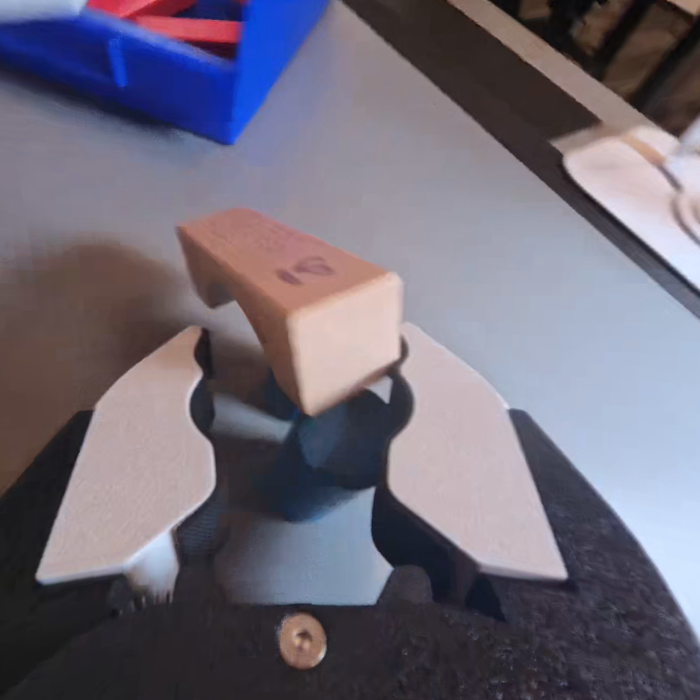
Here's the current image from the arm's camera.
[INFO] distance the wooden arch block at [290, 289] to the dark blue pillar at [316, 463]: 1.8 inches
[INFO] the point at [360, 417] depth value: 4.5 inches
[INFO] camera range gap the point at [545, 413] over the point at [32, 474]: 5.6 inches
